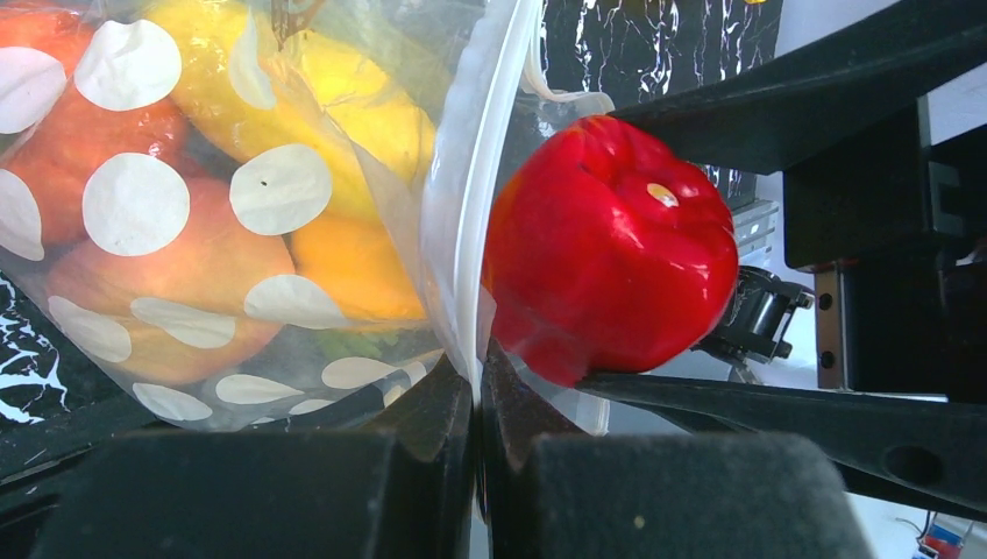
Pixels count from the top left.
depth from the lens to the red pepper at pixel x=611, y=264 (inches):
5.0
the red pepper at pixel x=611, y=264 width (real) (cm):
6.7
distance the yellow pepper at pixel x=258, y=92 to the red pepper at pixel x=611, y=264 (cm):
12.5
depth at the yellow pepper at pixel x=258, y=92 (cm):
16.2
